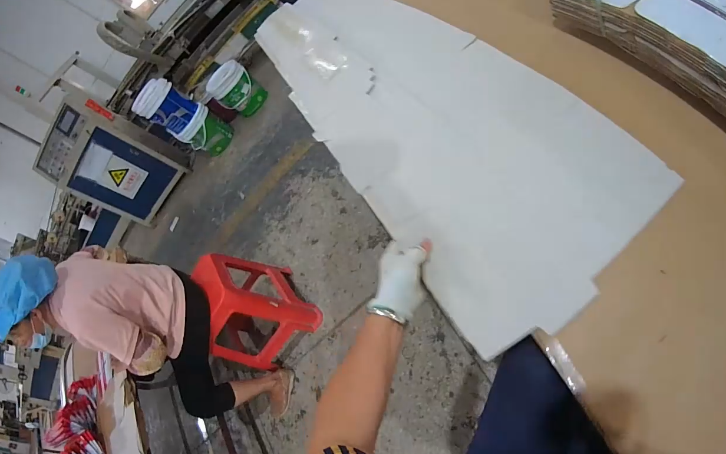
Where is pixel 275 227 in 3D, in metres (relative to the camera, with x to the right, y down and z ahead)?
(-0.482, -0.006, 1.980)

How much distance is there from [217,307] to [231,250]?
0.959 m

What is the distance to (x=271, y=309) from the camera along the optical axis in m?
1.392

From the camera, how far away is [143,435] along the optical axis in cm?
86.8

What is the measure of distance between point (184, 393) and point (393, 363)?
1.163 m

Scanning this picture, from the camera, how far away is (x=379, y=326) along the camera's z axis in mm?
438

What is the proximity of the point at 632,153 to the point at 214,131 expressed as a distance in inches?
112.19

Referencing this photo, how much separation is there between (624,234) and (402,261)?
0.302 m

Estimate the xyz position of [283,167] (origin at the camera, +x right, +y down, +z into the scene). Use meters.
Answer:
(-0.473, -0.359, 2.114)

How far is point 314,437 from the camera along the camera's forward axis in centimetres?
34.4

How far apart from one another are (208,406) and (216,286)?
0.485 meters

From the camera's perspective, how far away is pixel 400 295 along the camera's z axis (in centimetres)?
47.0

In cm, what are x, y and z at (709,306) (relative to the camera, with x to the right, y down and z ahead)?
(42.6, 8.0, 28.6)

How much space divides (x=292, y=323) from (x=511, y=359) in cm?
119.0

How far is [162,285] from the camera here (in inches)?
42.63

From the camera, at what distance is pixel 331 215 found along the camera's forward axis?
176.1 centimetres

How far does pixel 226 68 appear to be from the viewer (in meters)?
2.580

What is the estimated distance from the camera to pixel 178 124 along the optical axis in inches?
100.18
